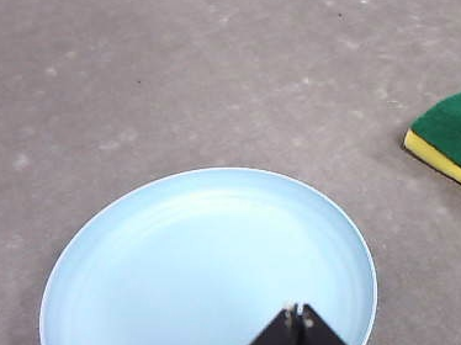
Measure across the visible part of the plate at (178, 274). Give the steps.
True size: about 20.3 cm
Edges: (42, 344), (357, 230)
Size in pixels = sqrt((357 - 42)^2 + (344 - 230)^2) = 335 px
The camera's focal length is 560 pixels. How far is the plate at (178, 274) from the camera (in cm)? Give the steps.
Depth = focal length * true size / size in pixels = 560 * 20.3 / 335 = 33.9 cm
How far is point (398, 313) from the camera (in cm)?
35.6
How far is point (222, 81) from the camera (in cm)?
52.5
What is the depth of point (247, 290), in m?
0.36
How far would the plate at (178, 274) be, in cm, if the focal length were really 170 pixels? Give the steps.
Depth = focal length * true size / size in pixels = 170 * 20.3 / 335 = 10.3 cm
